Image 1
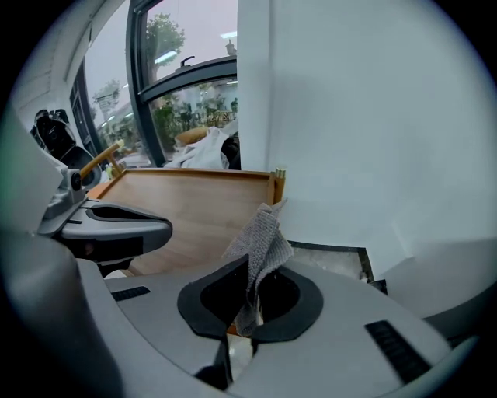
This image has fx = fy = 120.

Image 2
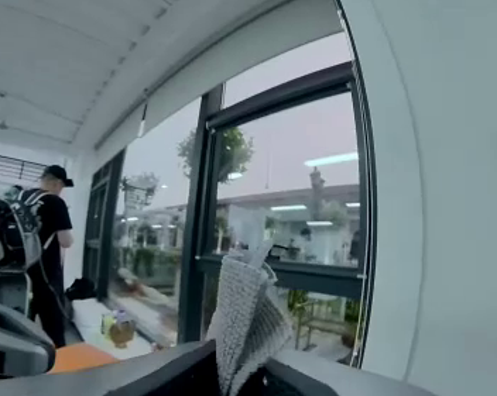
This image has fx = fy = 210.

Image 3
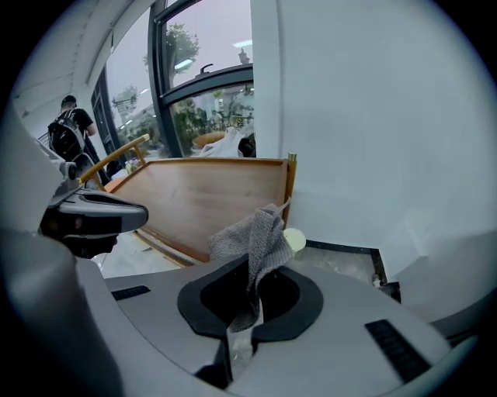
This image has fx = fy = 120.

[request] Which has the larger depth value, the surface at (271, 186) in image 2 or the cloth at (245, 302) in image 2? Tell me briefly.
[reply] The surface at (271, 186) in image 2, it's more distant.
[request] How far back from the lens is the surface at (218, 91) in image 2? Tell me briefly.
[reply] I'd say 132 cm.
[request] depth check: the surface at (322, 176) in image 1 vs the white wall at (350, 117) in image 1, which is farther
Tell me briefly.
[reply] Looks like the surface at (322, 176) in image 1.
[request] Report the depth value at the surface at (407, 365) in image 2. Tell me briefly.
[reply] Roughly 28 cm.
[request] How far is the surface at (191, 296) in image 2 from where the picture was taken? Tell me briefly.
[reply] I'd estimate 103 cm.
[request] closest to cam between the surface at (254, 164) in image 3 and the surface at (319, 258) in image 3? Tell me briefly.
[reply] That would be the surface at (254, 164) in image 3.
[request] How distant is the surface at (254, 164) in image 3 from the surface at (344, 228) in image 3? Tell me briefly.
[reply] Looks like 65 cm.
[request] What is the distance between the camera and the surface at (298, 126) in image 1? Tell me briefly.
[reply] Looks like 33 cm.
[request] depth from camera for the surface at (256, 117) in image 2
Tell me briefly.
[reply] Looks like 110 cm.
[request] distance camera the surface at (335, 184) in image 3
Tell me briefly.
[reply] Close to 46 cm.
